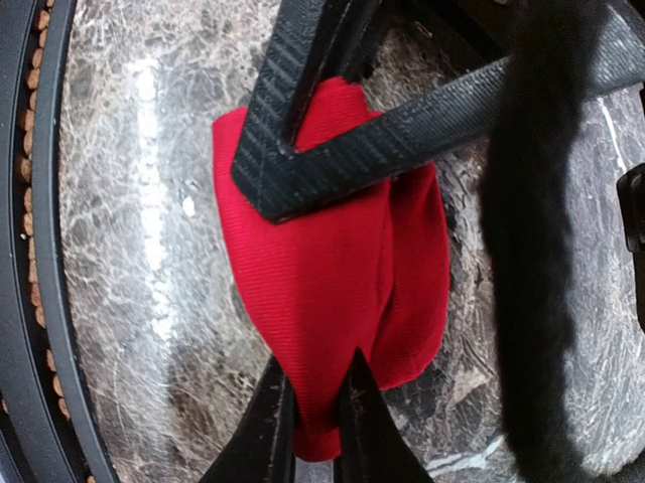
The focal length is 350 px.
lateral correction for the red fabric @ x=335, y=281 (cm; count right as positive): 0.3
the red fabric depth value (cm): 6.7
